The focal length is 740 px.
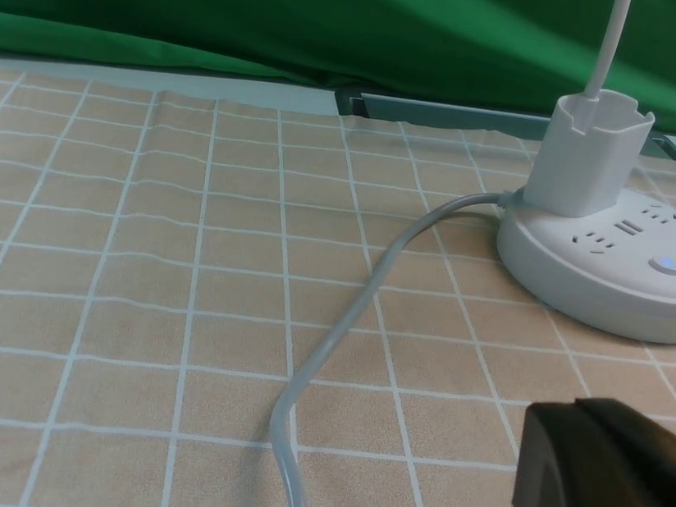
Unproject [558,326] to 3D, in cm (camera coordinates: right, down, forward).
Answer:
(11.1, 3.7, 38.1)

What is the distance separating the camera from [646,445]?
101mm

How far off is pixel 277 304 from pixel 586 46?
1.201ft

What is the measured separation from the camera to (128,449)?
0.267m

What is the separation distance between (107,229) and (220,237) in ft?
0.188

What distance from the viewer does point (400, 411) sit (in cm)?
31.2

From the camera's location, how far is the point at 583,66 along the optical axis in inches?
22.85

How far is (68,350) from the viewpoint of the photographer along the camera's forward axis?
0.989 feet

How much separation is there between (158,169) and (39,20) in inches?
6.81

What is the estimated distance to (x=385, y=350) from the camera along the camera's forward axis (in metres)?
0.342

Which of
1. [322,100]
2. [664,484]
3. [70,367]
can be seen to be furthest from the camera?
[322,100]

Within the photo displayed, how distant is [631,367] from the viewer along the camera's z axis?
1.201 ft

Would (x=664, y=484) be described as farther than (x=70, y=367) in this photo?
No

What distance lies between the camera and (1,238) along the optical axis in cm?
35.1

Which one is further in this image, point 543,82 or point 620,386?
point 543,82

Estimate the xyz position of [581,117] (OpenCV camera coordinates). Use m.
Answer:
(0.130, -0.073, 0.410)

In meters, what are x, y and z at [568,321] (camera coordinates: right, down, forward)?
(0.118, 0.035, 0.387)

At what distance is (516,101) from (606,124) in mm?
178

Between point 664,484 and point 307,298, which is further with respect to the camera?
point 307,298

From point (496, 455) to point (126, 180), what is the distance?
0.246 metres

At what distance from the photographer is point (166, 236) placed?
14.86 inches

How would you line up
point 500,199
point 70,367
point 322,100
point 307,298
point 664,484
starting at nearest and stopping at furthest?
point 664,484
point 70,367
point 307,298
point 500,199
point 322,100

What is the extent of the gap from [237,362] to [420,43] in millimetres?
334
